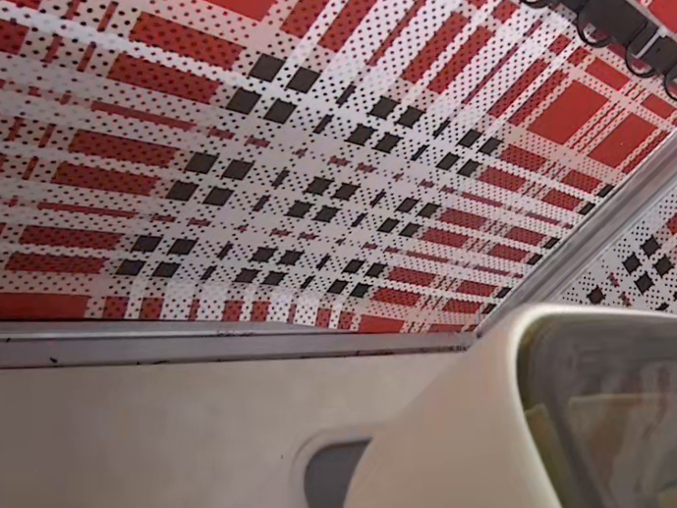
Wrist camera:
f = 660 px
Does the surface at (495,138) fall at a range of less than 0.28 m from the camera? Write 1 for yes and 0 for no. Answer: 0
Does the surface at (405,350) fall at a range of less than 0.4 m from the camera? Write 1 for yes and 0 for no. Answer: 0
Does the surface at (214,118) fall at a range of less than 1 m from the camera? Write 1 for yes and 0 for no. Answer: 1
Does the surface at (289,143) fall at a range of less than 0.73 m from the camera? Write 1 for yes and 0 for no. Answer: 1
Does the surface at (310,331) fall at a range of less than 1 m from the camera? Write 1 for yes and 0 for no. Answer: 1
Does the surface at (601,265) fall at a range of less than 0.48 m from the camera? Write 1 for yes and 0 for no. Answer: 0
